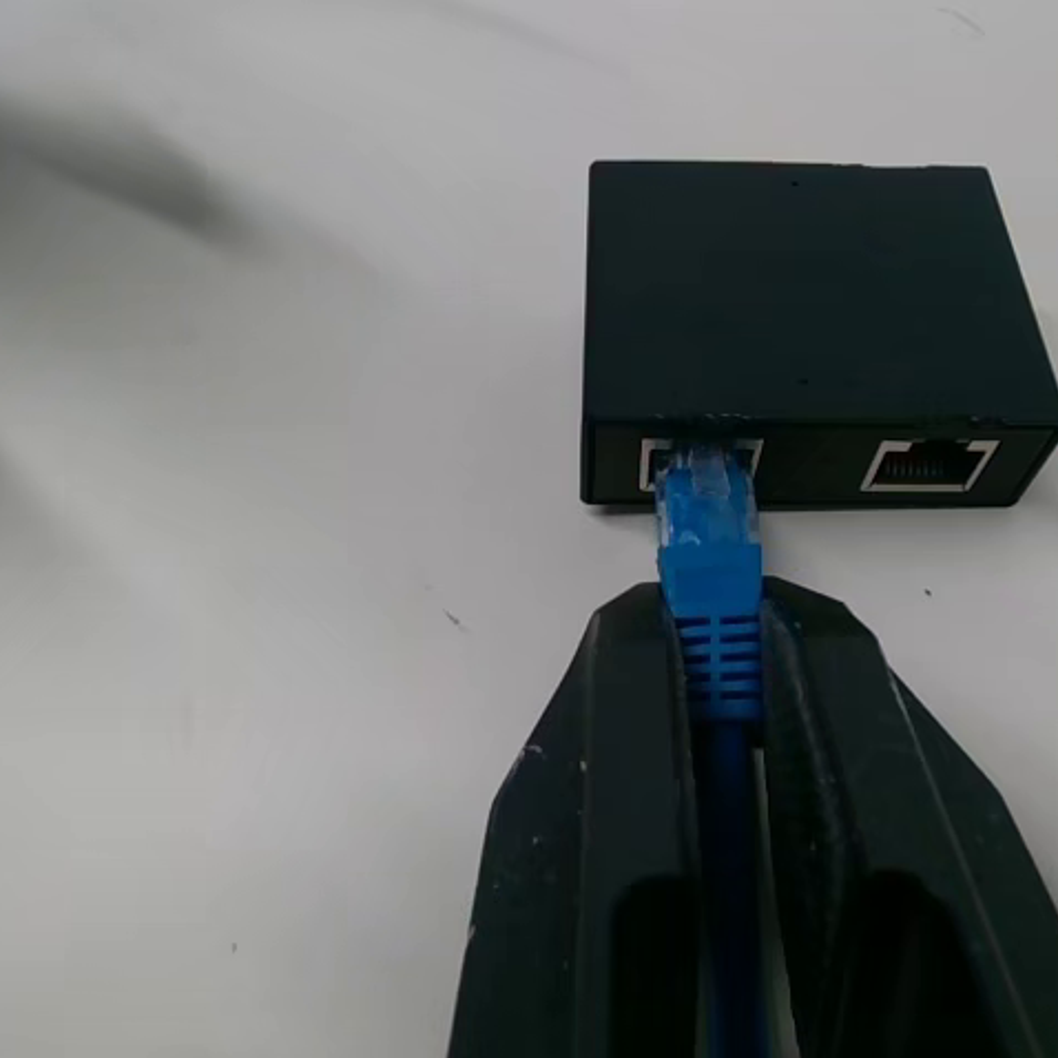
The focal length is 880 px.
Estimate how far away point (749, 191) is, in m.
0.114
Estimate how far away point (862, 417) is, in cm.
9.7
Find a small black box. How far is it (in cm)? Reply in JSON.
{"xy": [811, 291], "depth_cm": 10.6}
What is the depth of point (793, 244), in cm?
11.0
